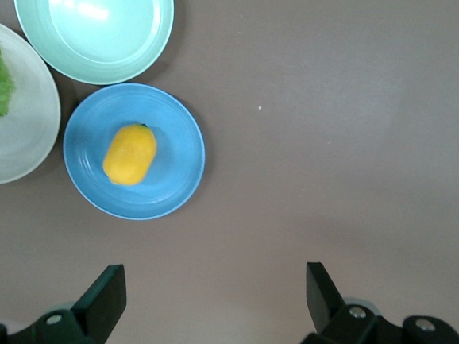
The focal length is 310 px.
Of the lemon and the blue plate near (x=179, y=163), the more compact one in real life is the lemon.
Shifting the blue plate near (x=179, y=163) onto where the lemon near (x=129, y=154) is means going, along the camera's axes, 52 mm left, 12 mm up and 60 mm back.
